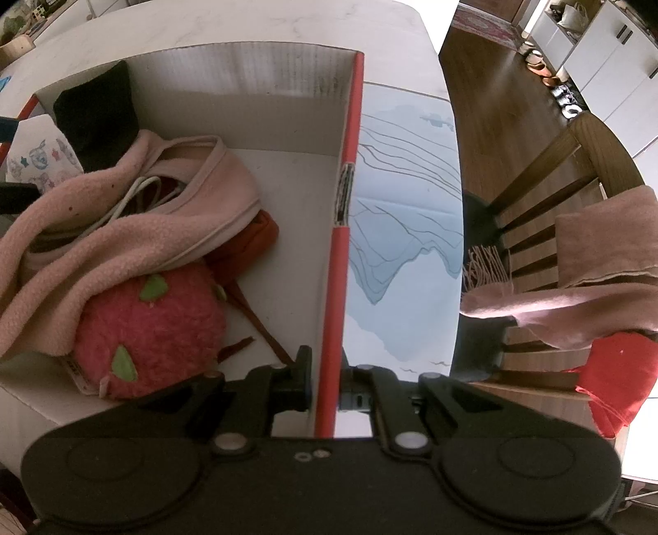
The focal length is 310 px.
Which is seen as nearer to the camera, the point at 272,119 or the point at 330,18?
the point at 272,119

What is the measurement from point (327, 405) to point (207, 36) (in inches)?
17.34

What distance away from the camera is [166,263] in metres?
0.124

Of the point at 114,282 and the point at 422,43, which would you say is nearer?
the point at 114,282

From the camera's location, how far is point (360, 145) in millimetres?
241

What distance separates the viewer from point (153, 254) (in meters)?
0.118

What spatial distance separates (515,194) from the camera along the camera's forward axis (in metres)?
0.526

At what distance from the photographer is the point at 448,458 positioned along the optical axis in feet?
0.158

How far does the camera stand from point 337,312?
0.093 m

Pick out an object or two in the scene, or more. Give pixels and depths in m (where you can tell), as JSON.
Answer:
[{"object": "pink plush fruit", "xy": [152, 333], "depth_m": 0.122}, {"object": "white printed cloth", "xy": [37, 161]}, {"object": "pink scarf", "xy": [596, 264]}, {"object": "wooden chair", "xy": [555, 185]}, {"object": "black cloth", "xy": [99, 119], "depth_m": 0.138}, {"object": "orange pouch", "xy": [247, 247], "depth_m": 0.180}]

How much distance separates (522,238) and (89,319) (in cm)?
70.8

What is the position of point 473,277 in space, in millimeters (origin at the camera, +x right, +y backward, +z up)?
(267, -505, 5)

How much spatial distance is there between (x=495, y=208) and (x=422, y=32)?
0.411m

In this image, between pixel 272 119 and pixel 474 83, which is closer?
pixel 272 119

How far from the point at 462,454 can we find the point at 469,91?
179.5 cm

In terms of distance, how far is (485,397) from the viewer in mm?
71

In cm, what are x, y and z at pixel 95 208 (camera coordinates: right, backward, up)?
(-11.7, -12.1, 3.7)

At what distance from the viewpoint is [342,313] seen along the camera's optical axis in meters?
0.093
